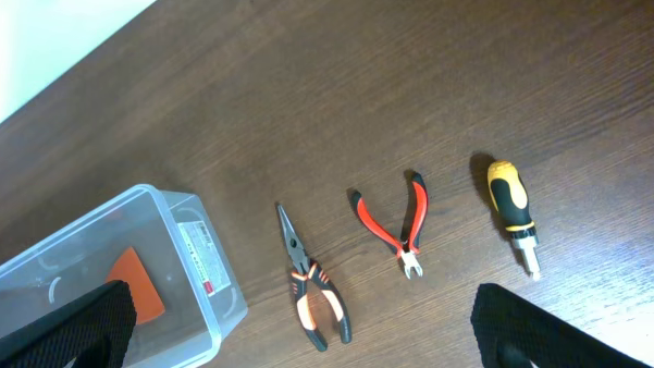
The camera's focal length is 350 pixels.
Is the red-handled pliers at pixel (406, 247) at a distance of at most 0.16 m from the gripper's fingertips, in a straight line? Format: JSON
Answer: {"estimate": false}
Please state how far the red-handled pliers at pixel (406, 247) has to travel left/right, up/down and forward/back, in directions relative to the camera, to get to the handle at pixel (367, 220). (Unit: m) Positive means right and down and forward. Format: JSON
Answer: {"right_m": -0.040, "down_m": -0.028, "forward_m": 0.007}
